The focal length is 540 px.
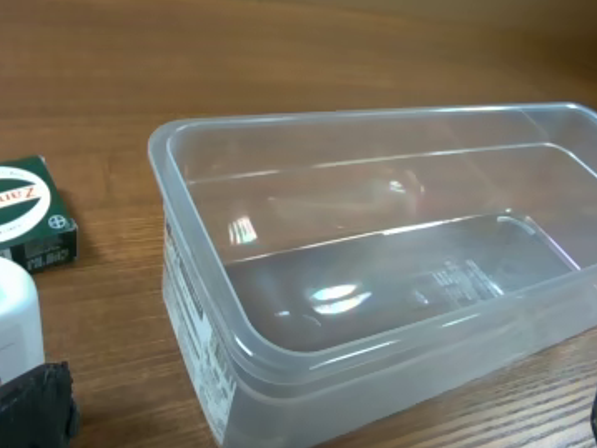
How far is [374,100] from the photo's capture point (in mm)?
515

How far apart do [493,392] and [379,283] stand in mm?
89

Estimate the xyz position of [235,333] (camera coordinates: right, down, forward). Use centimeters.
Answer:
(-1.9, 3.3, 16.8)

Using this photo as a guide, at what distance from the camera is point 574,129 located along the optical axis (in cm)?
38.2

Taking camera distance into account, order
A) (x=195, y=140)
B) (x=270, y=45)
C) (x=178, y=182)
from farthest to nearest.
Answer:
(x=270, y=45) → (x=195, y=140) → (x=178, y=182)

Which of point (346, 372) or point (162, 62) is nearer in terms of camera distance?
point (346, 372)

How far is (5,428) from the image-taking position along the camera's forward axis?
8.1 centimetres

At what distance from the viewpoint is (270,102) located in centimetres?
46.8

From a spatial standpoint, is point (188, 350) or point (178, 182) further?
point (188, 350)

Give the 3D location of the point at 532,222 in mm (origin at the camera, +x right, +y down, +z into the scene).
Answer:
(184, -1, 411)

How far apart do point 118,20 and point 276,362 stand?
17.40 inches

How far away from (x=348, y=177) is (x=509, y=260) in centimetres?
14.6

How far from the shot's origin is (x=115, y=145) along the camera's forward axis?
0.377 m

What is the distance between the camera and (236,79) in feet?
1.585

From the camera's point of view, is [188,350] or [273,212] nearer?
[188,350]

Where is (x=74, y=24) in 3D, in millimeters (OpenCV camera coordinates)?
(-199, -178, 485)

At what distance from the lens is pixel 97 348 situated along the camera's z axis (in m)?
0.265

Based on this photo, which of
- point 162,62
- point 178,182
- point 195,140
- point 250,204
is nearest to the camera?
point 178,182

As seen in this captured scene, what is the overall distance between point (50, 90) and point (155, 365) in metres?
0.246

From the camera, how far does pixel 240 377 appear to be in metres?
0.176

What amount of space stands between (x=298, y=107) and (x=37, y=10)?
248 mm

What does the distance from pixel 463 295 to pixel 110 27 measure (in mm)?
388

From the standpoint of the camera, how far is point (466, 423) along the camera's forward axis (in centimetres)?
27.9
